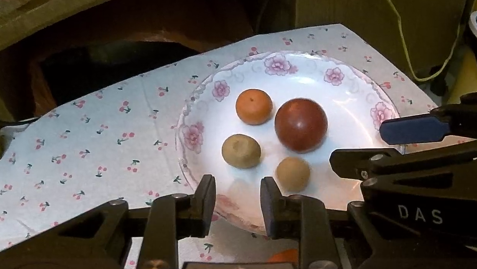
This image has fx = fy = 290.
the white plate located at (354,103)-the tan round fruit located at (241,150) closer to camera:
tan round fruit
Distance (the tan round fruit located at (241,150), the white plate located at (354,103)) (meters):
0.117
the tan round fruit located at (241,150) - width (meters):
0.029
